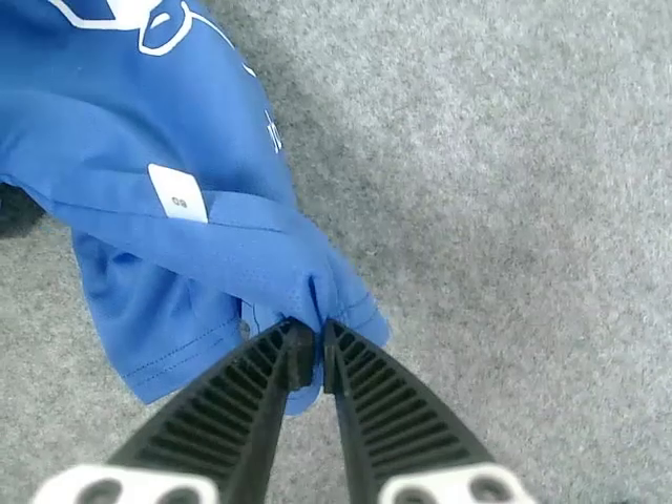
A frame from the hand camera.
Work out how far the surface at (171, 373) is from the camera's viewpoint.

23.3 cm

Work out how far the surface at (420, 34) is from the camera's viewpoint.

27.0 cm

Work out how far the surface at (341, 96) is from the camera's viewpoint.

26.4 cm

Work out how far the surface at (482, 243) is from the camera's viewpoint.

29.5 cm

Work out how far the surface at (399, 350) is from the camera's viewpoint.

29.0 cm

